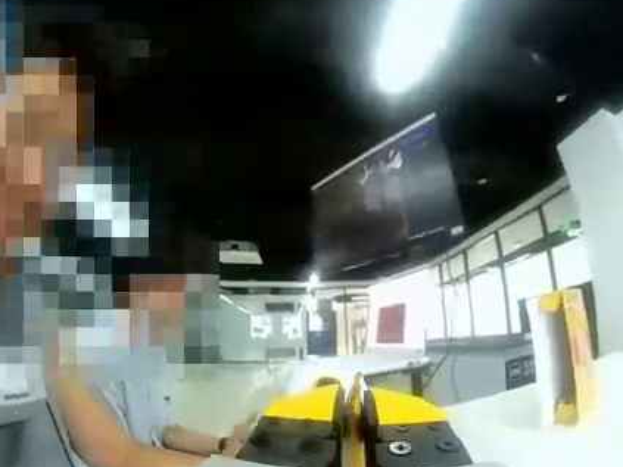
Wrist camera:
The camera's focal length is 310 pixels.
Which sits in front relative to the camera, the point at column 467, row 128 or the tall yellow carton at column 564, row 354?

The tall yellow carton at column 564, row 354

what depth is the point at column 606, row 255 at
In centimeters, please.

183.8 cm

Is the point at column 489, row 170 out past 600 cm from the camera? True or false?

False

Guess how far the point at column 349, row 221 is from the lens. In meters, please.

1.009 m

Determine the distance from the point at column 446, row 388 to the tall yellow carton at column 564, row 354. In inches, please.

89.3 in

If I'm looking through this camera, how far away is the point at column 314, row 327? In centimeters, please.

471.9 cm

